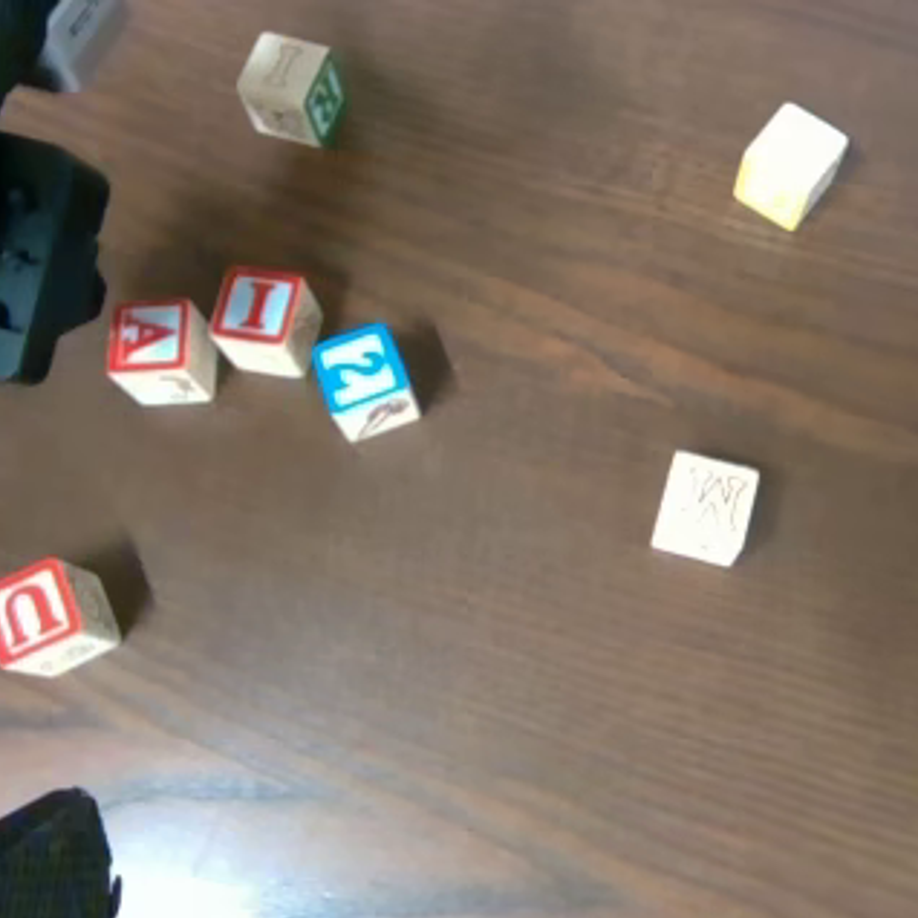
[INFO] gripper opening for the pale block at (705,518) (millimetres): 30
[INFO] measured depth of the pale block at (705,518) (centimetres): 32.4
